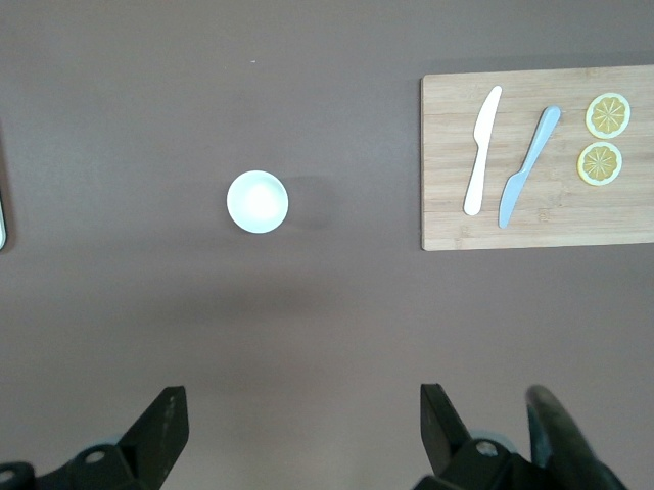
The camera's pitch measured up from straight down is 9 deg.
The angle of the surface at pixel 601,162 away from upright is 89 deg.
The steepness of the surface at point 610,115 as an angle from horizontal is 1 deg.
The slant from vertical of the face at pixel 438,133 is 89 deg.
